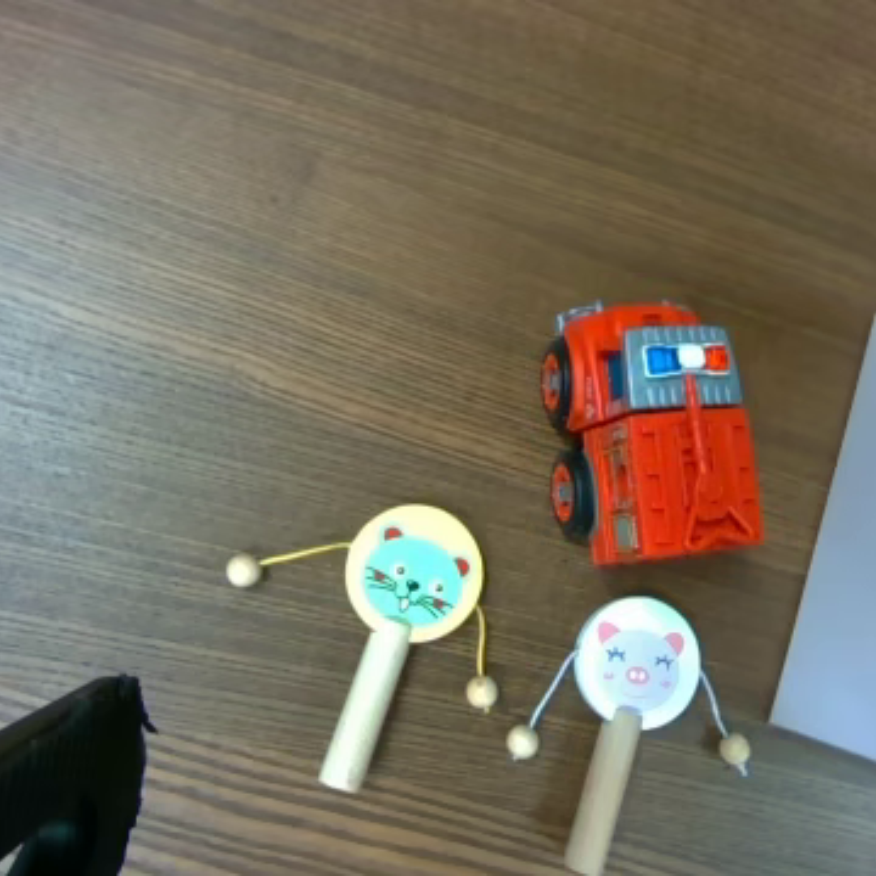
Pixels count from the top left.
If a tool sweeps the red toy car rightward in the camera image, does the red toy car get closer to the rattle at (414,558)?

no

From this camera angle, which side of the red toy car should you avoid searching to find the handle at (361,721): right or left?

right

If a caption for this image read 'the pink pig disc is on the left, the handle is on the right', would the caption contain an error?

yes

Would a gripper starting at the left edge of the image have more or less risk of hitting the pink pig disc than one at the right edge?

less

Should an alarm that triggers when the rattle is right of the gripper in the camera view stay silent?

yes

